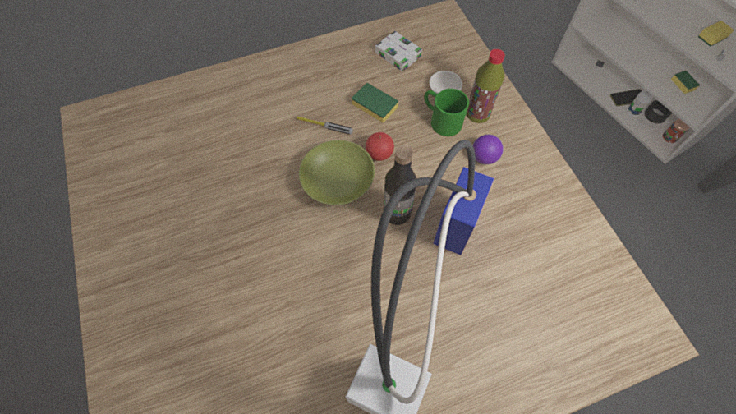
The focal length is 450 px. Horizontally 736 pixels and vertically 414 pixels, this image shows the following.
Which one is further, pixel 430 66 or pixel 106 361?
pixel 430 66

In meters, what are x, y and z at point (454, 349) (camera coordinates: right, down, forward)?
(0.161, 0.264, 0.843)

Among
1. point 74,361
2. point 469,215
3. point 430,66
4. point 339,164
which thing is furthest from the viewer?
point 74,361

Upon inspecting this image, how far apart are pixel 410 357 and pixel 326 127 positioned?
544 mm

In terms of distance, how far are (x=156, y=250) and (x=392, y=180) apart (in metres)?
0.512

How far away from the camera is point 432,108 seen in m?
1.071

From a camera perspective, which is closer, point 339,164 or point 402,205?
point 402,205

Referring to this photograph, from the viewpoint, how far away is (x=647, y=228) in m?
1.847

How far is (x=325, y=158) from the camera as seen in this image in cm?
102.3

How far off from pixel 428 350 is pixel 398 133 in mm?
562

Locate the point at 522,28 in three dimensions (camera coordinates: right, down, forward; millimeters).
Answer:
(807, -931, 2369)

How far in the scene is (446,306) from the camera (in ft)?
2.886

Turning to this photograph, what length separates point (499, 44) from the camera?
2.317 metres

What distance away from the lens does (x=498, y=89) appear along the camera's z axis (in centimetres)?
98.4

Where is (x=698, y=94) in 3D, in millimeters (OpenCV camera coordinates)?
(1353, -462, 1862)

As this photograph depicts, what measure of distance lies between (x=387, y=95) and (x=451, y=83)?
0.562 ft

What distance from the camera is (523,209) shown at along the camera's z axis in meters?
0.974

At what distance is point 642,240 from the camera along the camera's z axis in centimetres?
182.4

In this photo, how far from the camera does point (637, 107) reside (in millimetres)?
2036

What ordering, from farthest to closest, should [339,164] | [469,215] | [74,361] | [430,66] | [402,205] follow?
[74,361]
[430,66]
[339,164]
[402,205]
[469,215]

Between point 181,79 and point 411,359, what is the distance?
0.872m

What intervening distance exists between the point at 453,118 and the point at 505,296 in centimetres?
39.6

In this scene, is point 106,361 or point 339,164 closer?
point 106,361
